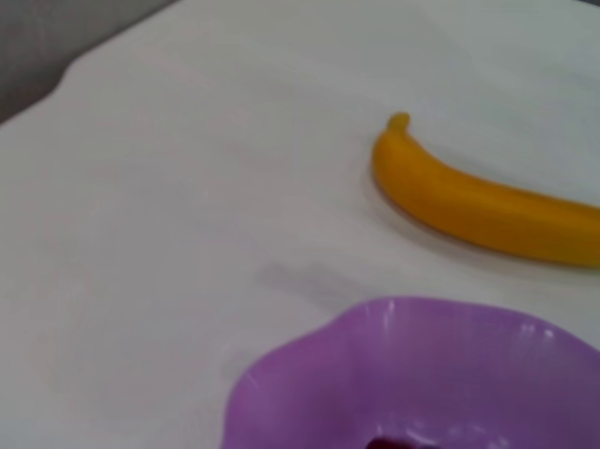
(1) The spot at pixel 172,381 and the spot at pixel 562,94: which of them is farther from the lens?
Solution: the spot at pixel 562,94
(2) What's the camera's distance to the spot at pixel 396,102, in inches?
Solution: 18.4 inches
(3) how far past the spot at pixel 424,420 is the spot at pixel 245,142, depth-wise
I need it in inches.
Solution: 5.4 inches
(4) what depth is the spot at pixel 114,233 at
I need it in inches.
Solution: 14.2 inches
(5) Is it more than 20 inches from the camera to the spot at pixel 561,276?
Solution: no
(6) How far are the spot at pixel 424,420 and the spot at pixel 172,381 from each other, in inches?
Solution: 5.1 inches
